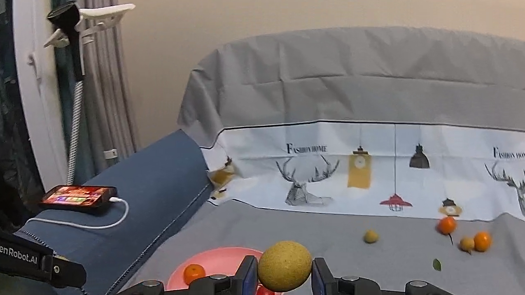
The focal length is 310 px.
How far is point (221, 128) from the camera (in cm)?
85.2
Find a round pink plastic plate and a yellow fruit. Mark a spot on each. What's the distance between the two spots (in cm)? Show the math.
Round pink plastic plate: at (225, 261), depth ≈ 56.4 cm
Yellow fruit: at (284, 264), depth ≈ 13.3 cm
Gap across the image ≈ 14.9 cm
Depth gap = 56.4 − 13.3 = 43.1 cm
Total distance = √(gap across the image² + depth gap²) = √(14.9² + 43.1²) = 45.6 cm
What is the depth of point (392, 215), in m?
0.69
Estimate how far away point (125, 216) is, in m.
0.46
